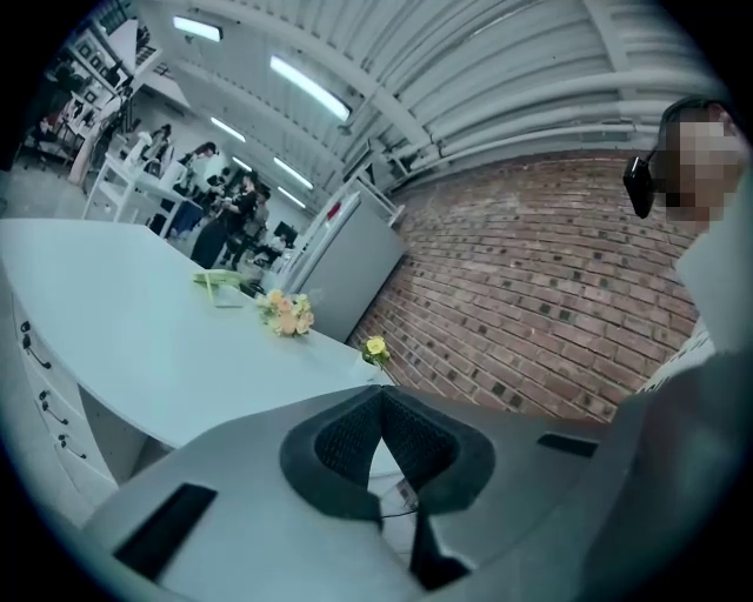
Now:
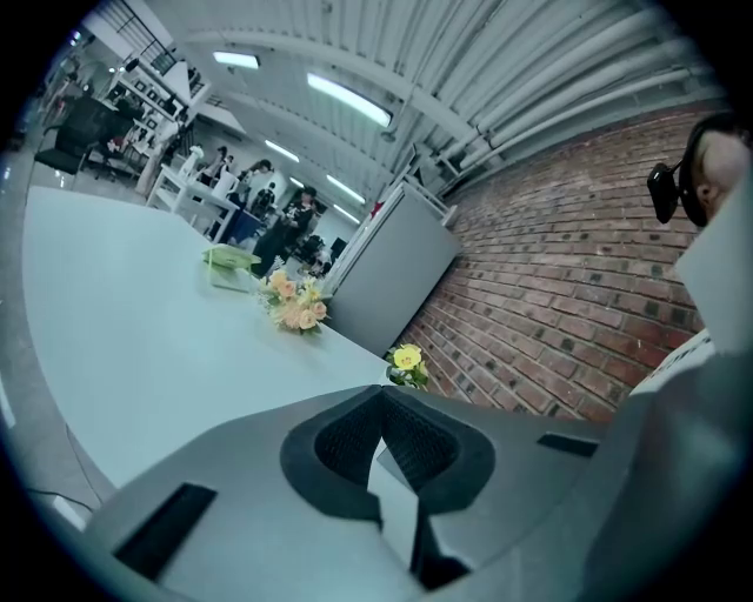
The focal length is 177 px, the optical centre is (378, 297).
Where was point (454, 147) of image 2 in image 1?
[407, 149]
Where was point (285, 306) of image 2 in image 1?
[280, 317]
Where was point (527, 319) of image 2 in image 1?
[455, 311]
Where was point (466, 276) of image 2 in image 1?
[410, 274]
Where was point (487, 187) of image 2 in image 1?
[433, 191]
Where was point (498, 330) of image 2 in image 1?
[435, 319]
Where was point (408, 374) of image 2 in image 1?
[376, 356]
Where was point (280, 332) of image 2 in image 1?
[275, 337]
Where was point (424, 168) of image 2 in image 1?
[376, 164]
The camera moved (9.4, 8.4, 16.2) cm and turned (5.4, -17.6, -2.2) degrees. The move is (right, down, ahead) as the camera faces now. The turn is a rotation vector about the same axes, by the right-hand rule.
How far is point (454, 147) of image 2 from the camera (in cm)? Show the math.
Match in image 1: (407, 149)
Lens distortion: too large to triangulate
Depth by eye ~ 142.2 cm
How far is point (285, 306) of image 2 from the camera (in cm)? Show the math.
Match in image 1: (280, 317)
Lens distortion: too large to triangulate
Depth by eye ~ 41.1 cm
